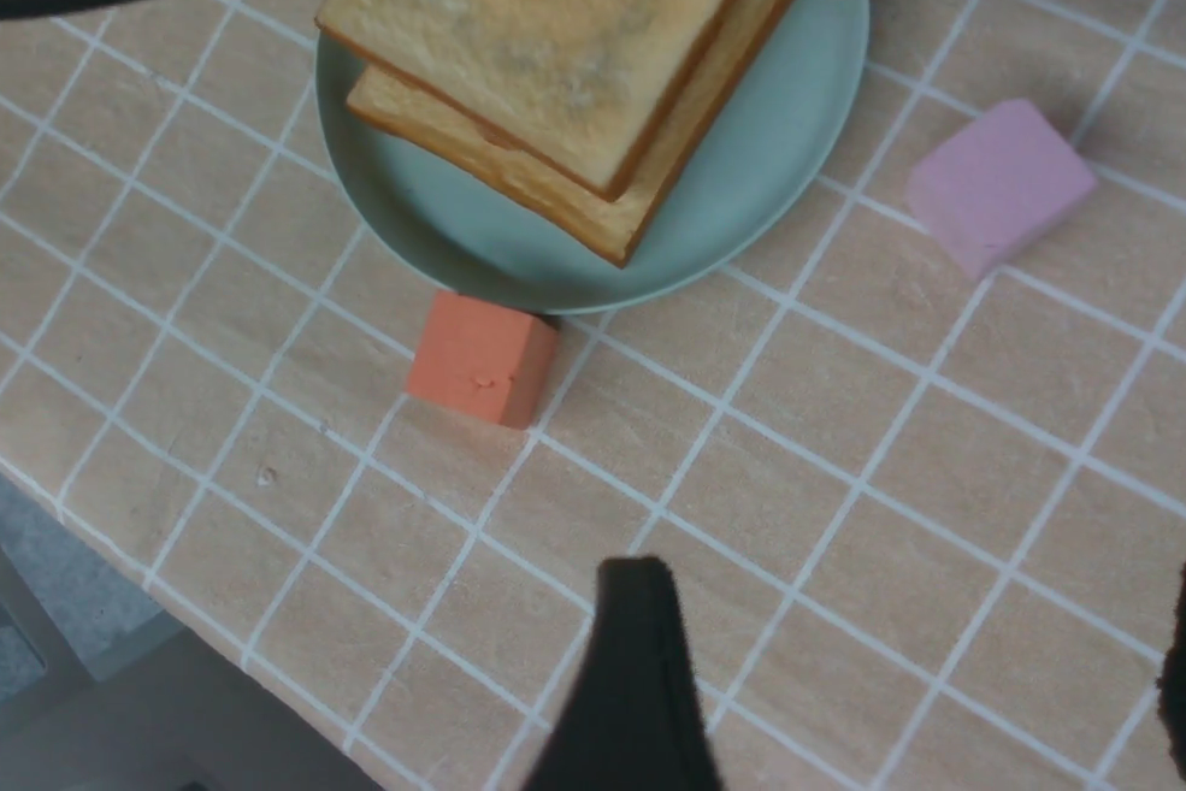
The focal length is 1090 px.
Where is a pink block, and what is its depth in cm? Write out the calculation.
Position in the image: (1001, 181)
Endpoints: (955, 135), (1038, 236)
Span in the image = √((1038 − 955)² + (236 − 135)²) = 131 px
Actual span ≈ 3.7 cm
Depth = focal length × actual span / span in the image = 1090 × 3.7 / 131 = 30.8 cm
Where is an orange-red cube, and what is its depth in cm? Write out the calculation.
Position in the image: (488, 343)
Endpoints: (422, 338), (544, 379)
Span in the image = √((544 − 422)² + (379 − 338)²) = 129 px
Actual span ≈ 4.3 cm
Depth = focal length × actual span / span in the image = 1090 × 4.3 / 129 = 36.3 cm
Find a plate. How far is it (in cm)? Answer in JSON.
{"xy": [482, 247], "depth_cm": 38.2}
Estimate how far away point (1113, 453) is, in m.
0.320
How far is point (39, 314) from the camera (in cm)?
42.9
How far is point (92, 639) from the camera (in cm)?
60.8
